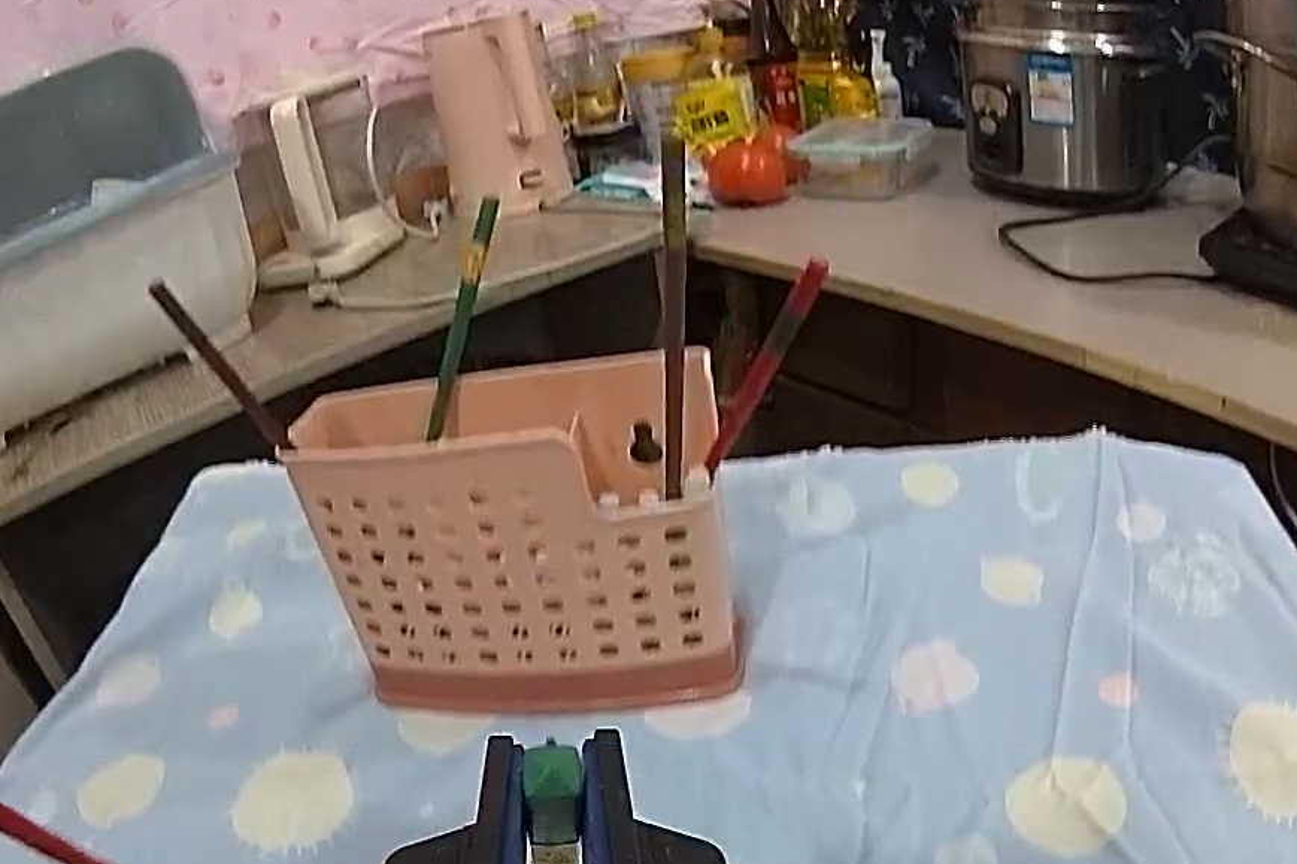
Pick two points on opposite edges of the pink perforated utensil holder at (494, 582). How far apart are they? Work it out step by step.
Physical size: about 15.9 cm
Opposite edges: (492, 374), (531, 710)
Size in the image = sqrt((531 - 492)^2 + (710 - 374)^2) = 338 px
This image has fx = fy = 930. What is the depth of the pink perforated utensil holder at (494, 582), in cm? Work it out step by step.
Depth = focal length * physical size / size in the image = 930 * 15.9 / 338 = 43.7 cm
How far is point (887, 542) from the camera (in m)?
0.477
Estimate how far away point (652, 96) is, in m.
1.126
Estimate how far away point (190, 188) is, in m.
0.746
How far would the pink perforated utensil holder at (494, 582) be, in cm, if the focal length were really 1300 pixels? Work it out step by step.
Depth = focal length * physical size / size in the image = 1300 * 15.9 / 338 = 61.2 cm
